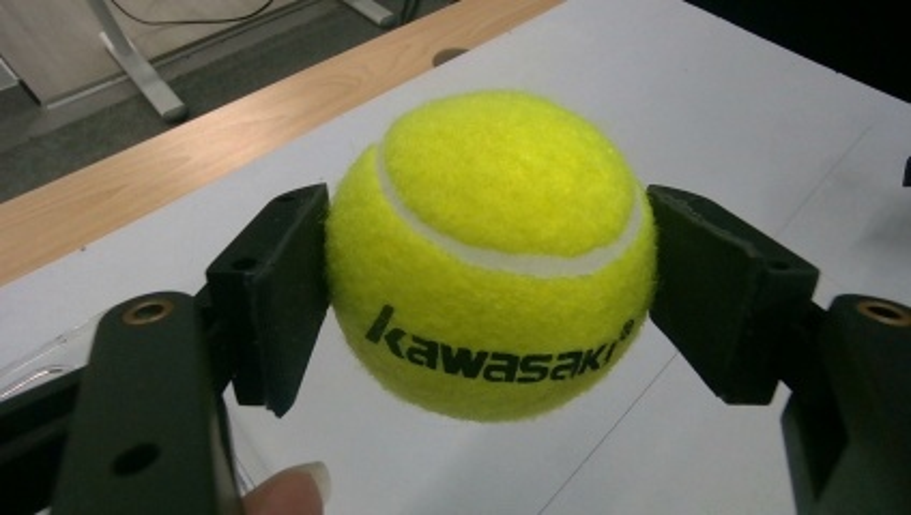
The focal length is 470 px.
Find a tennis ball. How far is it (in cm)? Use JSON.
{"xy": [490, 228], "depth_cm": 8.2}
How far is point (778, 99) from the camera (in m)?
0.416
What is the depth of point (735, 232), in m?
0.086
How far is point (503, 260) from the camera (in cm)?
8.0
